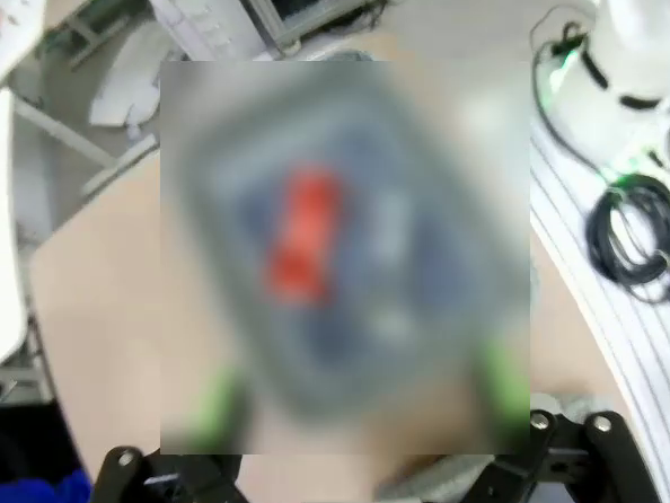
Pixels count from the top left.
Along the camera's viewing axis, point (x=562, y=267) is 0.48 meters out.
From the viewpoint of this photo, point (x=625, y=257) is 0.44 meters away.
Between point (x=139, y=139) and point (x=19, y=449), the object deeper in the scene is point (x=139, y=139).
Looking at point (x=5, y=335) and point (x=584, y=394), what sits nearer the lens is point (x=584, y=394).
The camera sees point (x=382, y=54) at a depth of 0.43 meters.
